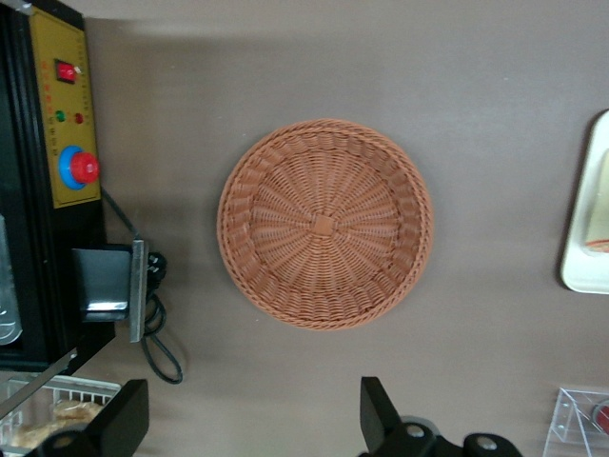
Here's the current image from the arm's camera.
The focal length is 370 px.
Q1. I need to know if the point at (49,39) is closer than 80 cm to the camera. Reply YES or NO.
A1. YES

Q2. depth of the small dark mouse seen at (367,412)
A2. Not in frame

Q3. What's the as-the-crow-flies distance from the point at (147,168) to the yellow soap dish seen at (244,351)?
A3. Not in the image

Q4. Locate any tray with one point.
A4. (582,228)

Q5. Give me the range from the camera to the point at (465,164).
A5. ~52.5 cm

